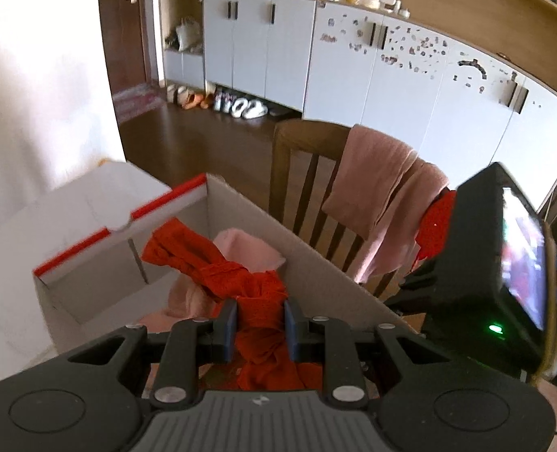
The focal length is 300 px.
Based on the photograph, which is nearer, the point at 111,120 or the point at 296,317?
the point at 296,317

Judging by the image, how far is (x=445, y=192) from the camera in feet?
1.646

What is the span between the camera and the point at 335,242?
30.15 inches

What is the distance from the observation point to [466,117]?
1324 millimetres

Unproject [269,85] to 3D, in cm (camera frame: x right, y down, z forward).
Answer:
(-5.4, -102.4, 203.9)

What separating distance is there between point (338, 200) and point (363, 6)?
1486 mm

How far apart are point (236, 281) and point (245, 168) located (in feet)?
5.587

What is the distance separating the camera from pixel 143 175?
18.87 inches

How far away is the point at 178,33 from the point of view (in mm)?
2290

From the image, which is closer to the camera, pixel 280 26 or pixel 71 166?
pixel 71 166

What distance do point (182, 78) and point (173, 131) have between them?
830mm

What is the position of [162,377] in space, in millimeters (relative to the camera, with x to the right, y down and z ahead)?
(-27, 36, 62)

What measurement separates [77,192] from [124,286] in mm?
250

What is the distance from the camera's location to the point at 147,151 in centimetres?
189.8

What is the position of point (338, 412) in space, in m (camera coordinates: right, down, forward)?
(0.013, 0.038, 0.053)

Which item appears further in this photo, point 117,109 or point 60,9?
point 117,109

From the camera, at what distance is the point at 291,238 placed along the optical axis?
26.5 centimetres

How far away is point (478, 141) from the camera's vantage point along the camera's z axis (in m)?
1.349

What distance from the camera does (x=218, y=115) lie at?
2315 mm

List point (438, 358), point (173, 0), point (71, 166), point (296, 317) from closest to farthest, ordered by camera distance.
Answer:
point (438, 358) → point (296, 317) → point (71, 166) → point (173, 0)

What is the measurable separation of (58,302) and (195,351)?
0.850 ft

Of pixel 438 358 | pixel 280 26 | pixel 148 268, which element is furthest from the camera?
pixel 280 26

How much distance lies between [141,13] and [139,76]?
2.244 feet
